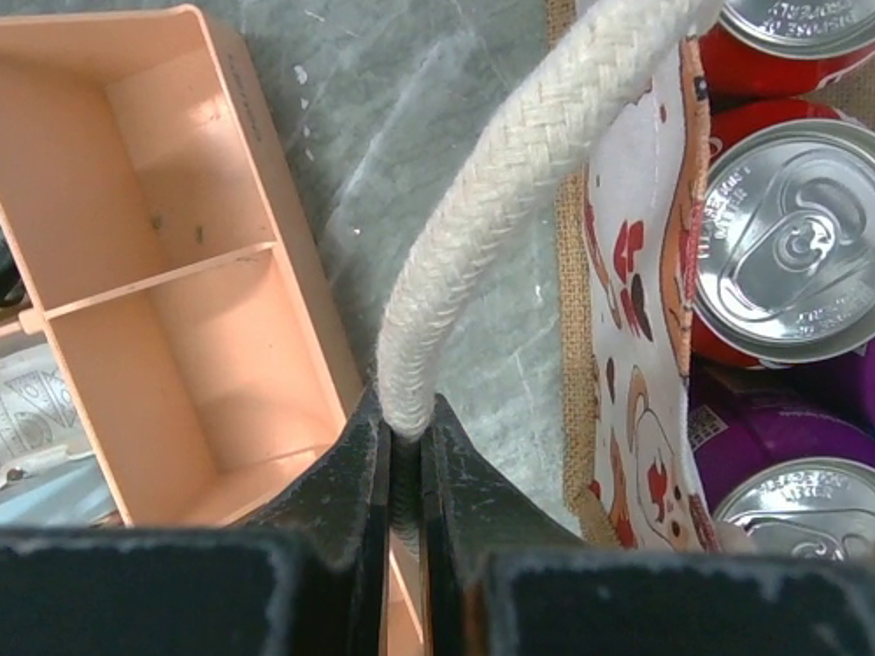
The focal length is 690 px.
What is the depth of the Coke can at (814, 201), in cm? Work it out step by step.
Actual size ~ 5.6 cm
Edge pixels: (808, 359), (819, 107)
Apparent size = sqrt((819 - 808)**2 + (359 - 107)**2) = 252 px
Distance = focal length * actual size / apparent size = 690 * 5.6 / 252 = 15.3 cm
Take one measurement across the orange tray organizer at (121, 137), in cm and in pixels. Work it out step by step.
Actual size ~ 14.4 cm
Edge pixels: (109, 14), (109, 483)
Apparent size = 483 - 14 = 469 px
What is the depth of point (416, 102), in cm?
26.3
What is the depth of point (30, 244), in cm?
20.1
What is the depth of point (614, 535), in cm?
23.3
